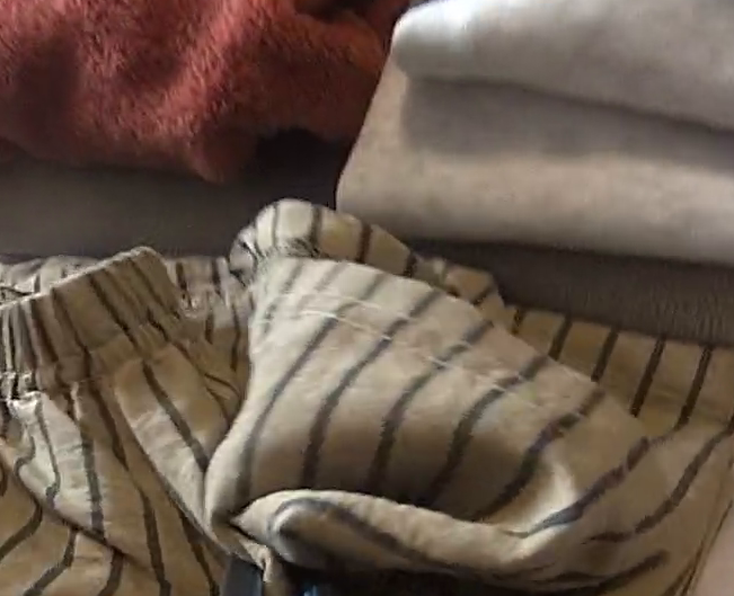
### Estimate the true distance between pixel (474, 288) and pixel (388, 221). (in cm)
2.6 cm

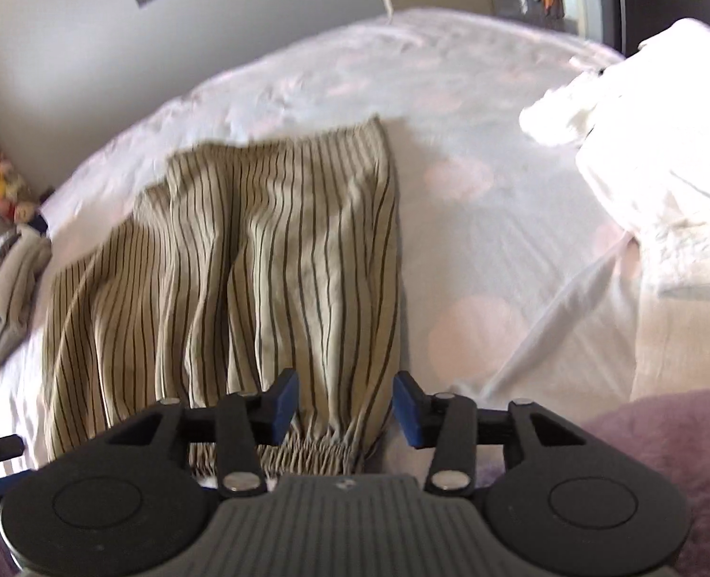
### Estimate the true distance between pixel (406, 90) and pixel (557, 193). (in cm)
30.2 cm

